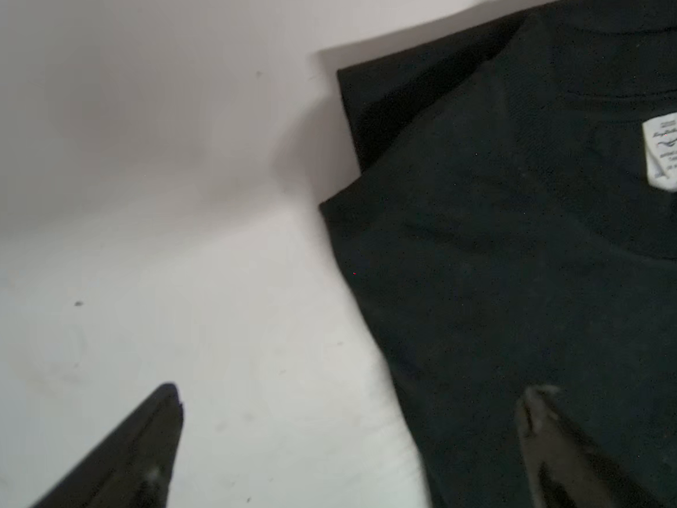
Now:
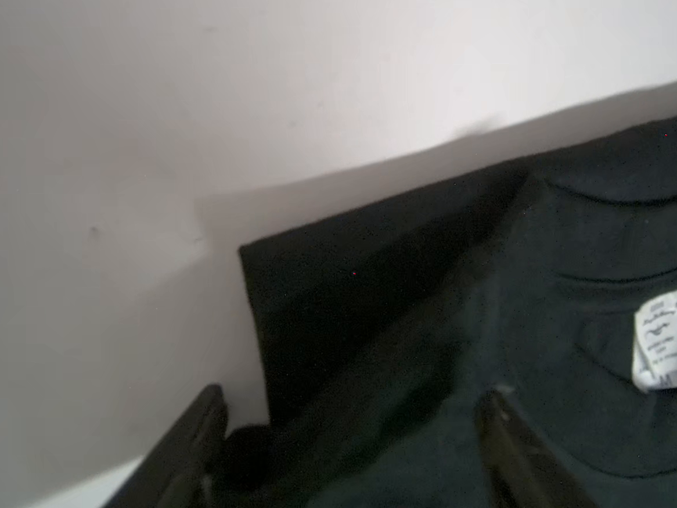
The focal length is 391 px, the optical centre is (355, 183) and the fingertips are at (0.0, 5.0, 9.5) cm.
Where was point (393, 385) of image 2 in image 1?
[431, 157]
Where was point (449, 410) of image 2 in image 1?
[478, 178]
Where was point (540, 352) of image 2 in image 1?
[552, 147]
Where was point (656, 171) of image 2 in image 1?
[647, 8]
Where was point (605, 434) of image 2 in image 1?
[623, 218]
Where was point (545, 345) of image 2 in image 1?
[557, 143]
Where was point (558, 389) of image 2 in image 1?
[573, 178]
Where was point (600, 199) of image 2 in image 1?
[593, 31]
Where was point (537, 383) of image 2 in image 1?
[553, 171]
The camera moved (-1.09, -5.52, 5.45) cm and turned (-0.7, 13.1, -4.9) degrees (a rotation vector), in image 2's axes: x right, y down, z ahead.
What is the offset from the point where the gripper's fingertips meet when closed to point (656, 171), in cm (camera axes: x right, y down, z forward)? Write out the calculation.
Match in image 1: (647, 8)
Lens distortion: small, but non-square pixels can throw off triangulation
Depth ≈ 12.6 cm
Right of the camera = (x − centre x) × depth / focal length = (656 − 355) × 12.6 / 391 = 9.7 cm
Down from the camera = (y − centre y) × depth / focal length = (171 − 183) × 12.6 / 391 = -0.4 cm
From the fingertips = (right, down, depth) − fingertips = (9.7, -0.4, 12.6) − (0.0, 5.0, 9.5) = (9.7, -5.4, 3.1) cm
Between the fingers? no
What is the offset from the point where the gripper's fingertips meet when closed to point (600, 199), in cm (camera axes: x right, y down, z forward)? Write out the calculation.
Match in image 1: (593, 31)
Lens distortion: small, but non-square pixels can throw off triangulation
Depth ≈ 12.0 cm
Right of the camera = (x − centre x) × depth / focal length = (600 − 355) × 12.0 / 391 = 7.5 cm
Down from the camera = (y − centre y) × depth / focal length = (199 − 183) × 12.0 / 391 = 0.5 cm
From the fingertips = (right, down, depth) − fingertips = (7.5, 0.5, 12.0) − (0.0, 5.0, 9.5) = (7.5, -4.5, 2.5) cm
Between the fingers? no
